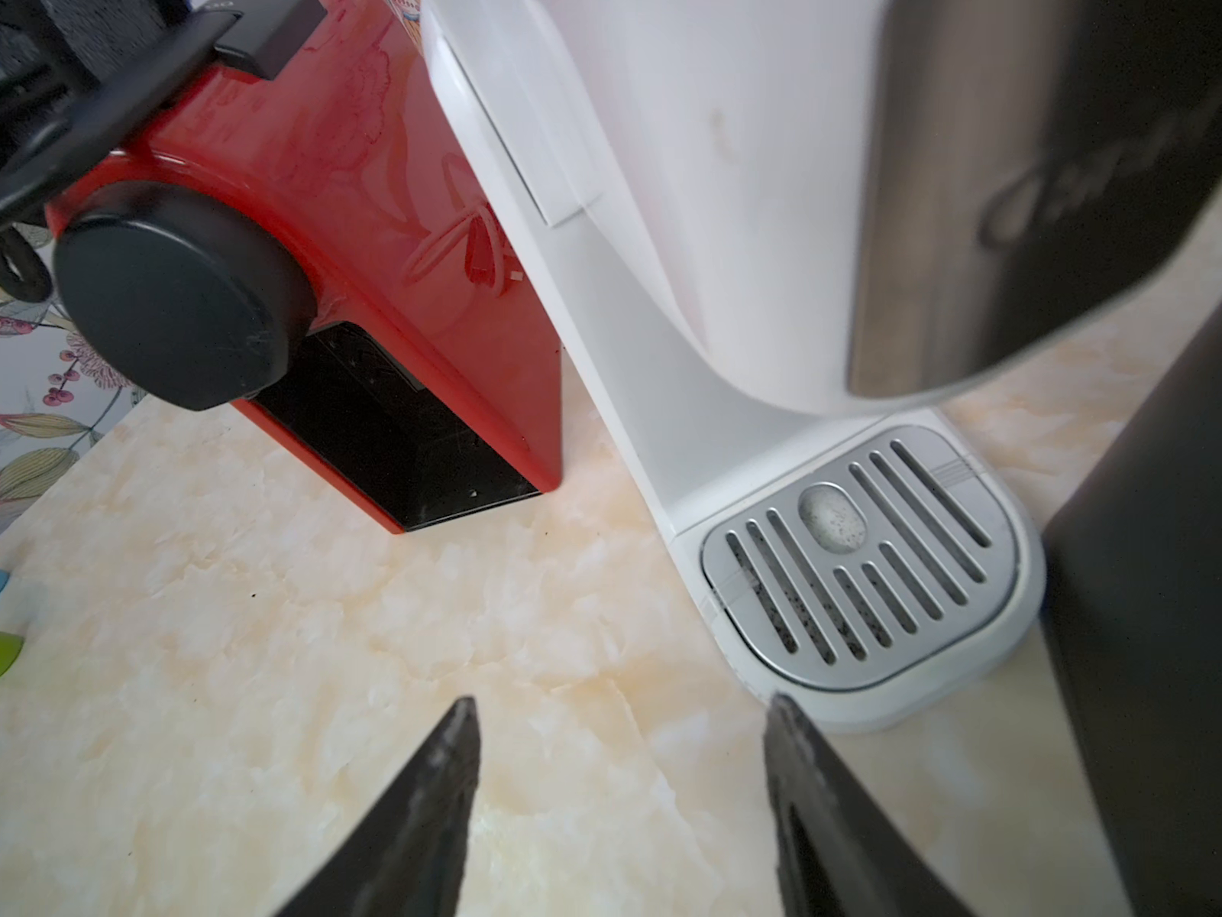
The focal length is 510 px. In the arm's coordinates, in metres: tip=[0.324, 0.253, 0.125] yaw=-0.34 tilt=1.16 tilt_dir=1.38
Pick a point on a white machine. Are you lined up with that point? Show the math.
White machine: at (813, 208)
Going straight down, the gripper lands at: (728, 800)
Gap right in the picture: about 0.042 m
Gap up in the picture: about 0.024 m
Picture right, in the arm's axes = (cos(yaw), sin(yaw)) = (cos(-0.34), sin(-0.34)) = (0.943, -0.333)
Picture up, in the arm's axes = (-sin(yaw), cos(yaw)) = (0.333, 0.943)
Move = gap right * picture right + gap up * picture up = 0.042 * (0.943, -0.333) + 0.024 * (0.333, 0.943) = (0.048, 0.009) m
Goal = tip + move = (0.324, 0.253) + (0.048, 0.009) = (0.372, 0.262) m
Distance to move = sqrt(0.048^2 + 0.009^2) = 0.049 m
Lined up (within 0.02 m)? 0.049 >= 0.02, so no
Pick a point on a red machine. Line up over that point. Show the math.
Red machine: at (416, 313)
Going straight down, the gripper lands at: (728, 800)
Gap right in the picture: about -0.087 m
Gap up in the picture: about 0.143 m
Picture right, in the arm's axes = (cos(yaw), sin(yaw)) = (cos(-0.34), sin(-0.34)) = (0.943, -0.333)
Picture up, in the arm's axes = (-sin(yaw), cos(yaw)) = (0.333, 0.943)
Move = gap right * picture right + gap up * picture up = -0.087 * (0.943, -0.333) + 0.143 * (0.333, 0.943) = (-0.034, 0.164) m
Goal = tip + move = (0.324, 0.253) + (-0.034, 0.164) = (0.290, 0.417) m
Distance to move = sqrt((-0.034)^2 + 0.164^2) = 0.167 m
Already lined up (within 0.02 m)? 0.167 >= 0.02, so no
